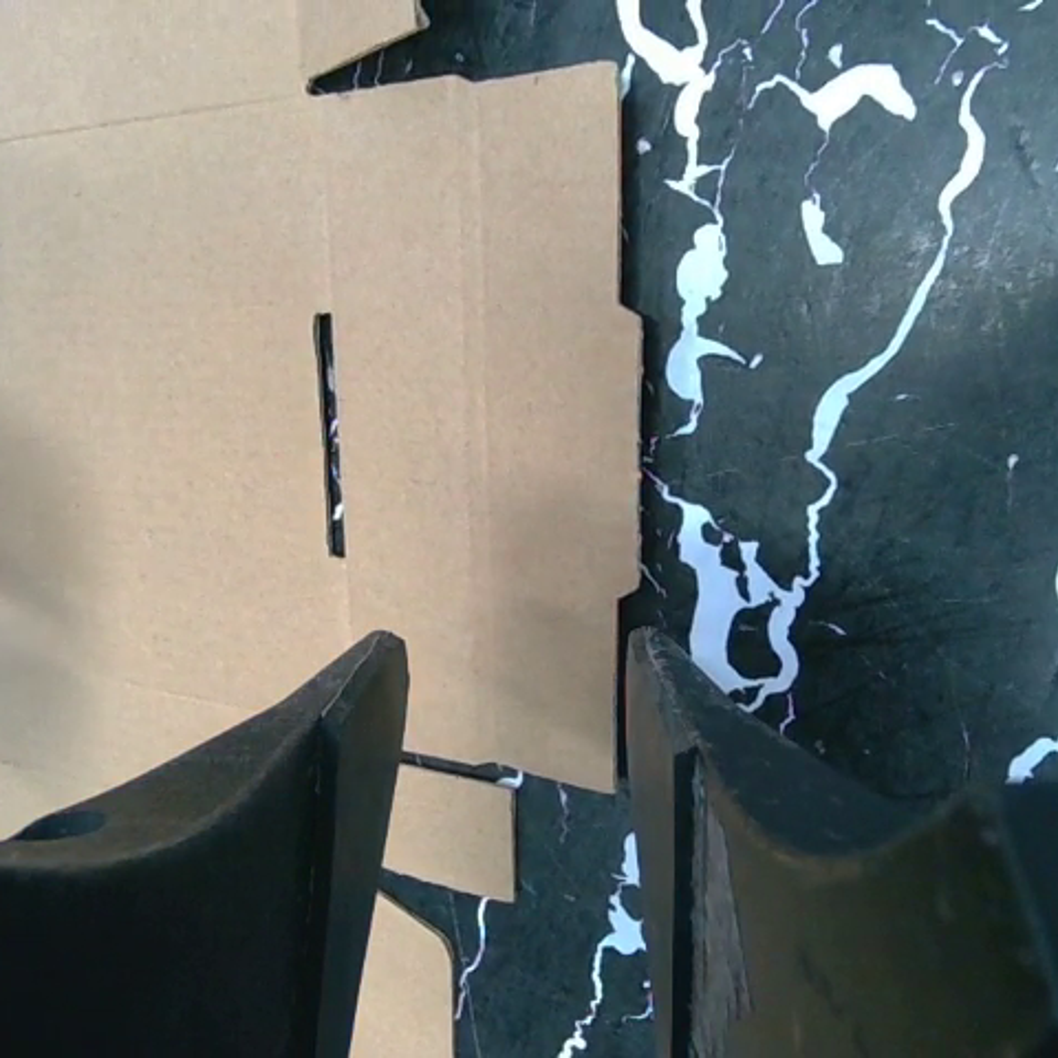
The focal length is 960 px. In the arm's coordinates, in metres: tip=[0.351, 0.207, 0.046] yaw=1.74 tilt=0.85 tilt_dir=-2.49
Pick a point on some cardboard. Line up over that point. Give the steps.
Cardboard: pixel (54, 243)
Where the gripper would land: (593, 612)
Error right in the picture ≈ -0.137 m
Error up in the picture ≈ 0.076 m
Picture right, in the arm's axes = (cos(yaw), sin(yaw)) = (cos(1.74), sin(1.74)) = (-0.168, 0.986)
Picture up, in the arm's axes = (-sin(yaw), cos(yaw)) = (-0.986, -0.168)
Move = error right · picture right + error up · picture up = -0.137 · (-0.168, 0.986) + 0.076 · (-0.986, -0.168) = (-0.052, -0.148) m
Goal = tip + move = (0.351, 0.207) + (-0.052, -0.148) = (0.299, 0.059) m
Distance to move = √((-0.052)² + (-0.148)²) = 0.157 m
Lined up before moving (within 0.02 m)? 0.157 ≥ 0.02, so no
